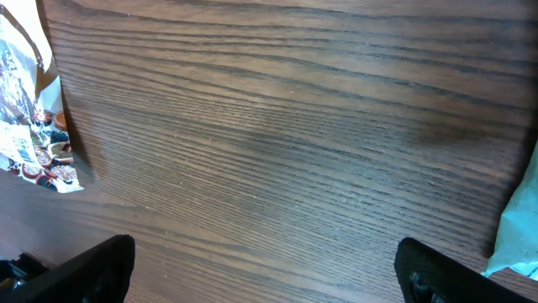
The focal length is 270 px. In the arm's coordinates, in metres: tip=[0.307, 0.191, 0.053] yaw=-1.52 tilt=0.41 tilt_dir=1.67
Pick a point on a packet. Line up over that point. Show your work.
Packet: pixel (36, 155)
Where the gripper would land: (313, 169)
Offset right in the picture ≈ -0.218 m
Offset up in the picture ≈ -0.026 m, ignoring height (the point only appears above the landing spot because of the viewpoint)
Picture right, in the arm's axes = (cos(yaw), sin(yaw)) = (cos(-1.52), sin(-1.52)) = (0.051, -0.999)
Picture up, in the arm's axes = (-sin(yaw), cos(yaw)) = (0.999, 0.051)
Move = offset right × picture right + offset up × picture up = -0.218 × (0.051, -0.999) + (-0.026) × (0.999, 0.051) = (-0.037, 0.216) m
Goal = tip + move = (0.307, 0.191) + (-0.037, 0.216) = (0.270, 0.407) m
Distance to move = √((-0.037)² + 0.216²) = 0.219 m
Lined up already (within 0.02 m)? 0.219 ≥ 0.02, so no
